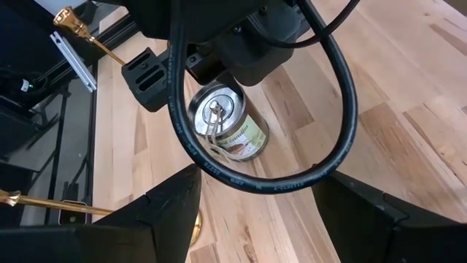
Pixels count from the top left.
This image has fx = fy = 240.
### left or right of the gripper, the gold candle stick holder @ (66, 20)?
left

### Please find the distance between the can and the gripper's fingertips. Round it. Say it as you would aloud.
seventeen centimetres

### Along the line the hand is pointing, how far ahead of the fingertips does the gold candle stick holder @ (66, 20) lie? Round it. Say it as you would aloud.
twenty-four centimetres

